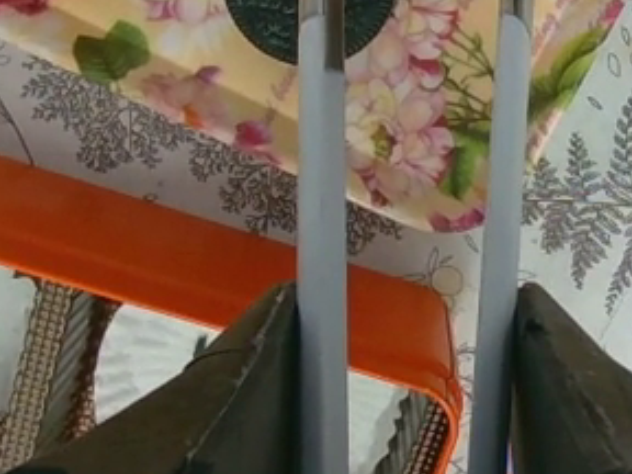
(1) what is the distance from camera to the point at <602, 86> minus the distance to the point at <319, 145>
Solution: ~12.9 centimetres
(2) Pick the farther one: the point at <619, 218> or the point at <404, 371>.
Solution: the point at <619, 218>
(3) Checking: how far is the point at <472, 49> from the point at <404, 371>?
Solution: ~9.2 centimetres
(4) Estimate the distance that separates the point at <602, 86> and the point at <371, 117>.
Solution: ~6.7 centimetres
